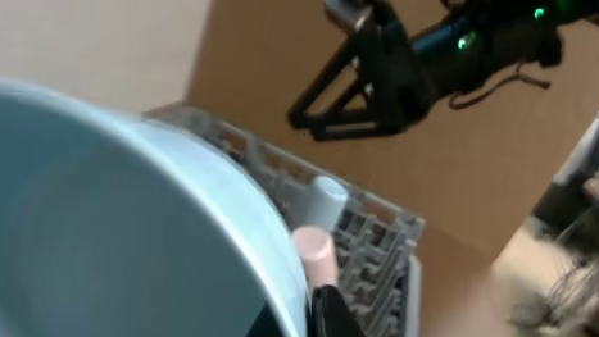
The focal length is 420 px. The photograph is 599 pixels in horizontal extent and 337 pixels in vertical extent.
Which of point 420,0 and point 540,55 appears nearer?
point 540,55

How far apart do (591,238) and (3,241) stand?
3.227 m

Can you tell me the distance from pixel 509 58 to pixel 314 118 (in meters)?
0.164

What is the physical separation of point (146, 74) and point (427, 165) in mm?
605

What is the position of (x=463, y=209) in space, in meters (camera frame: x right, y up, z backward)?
(0.362, -0.090, -0.912)

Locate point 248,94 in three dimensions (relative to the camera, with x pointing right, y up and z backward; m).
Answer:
(-0.116, 0.169, -0.947)

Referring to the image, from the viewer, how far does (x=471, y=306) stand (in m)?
0.714

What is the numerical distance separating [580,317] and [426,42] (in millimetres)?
2296

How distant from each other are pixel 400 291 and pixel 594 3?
44.4 centimetres

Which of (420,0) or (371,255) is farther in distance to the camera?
(420,0)

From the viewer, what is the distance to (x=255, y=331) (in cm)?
7.2

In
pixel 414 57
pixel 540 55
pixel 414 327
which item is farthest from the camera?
pixel 414 327

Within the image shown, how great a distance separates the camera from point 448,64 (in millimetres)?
322

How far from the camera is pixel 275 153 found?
73.1 centimetres

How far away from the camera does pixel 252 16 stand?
0.890 meters

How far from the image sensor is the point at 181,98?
972 mm

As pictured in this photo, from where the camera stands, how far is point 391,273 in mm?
647

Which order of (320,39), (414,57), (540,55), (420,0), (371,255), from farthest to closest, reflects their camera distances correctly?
1. (320,39)
2. (420,0)
3. (371,255)
4. (540,55)
5. (414,57)

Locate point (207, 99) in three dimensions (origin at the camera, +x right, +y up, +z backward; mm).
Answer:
(-217, 163, -982)

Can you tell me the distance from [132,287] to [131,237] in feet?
0.056

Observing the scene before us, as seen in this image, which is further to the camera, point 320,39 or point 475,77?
point 320,39

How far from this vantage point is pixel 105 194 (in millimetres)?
125

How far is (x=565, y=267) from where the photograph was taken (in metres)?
2.695
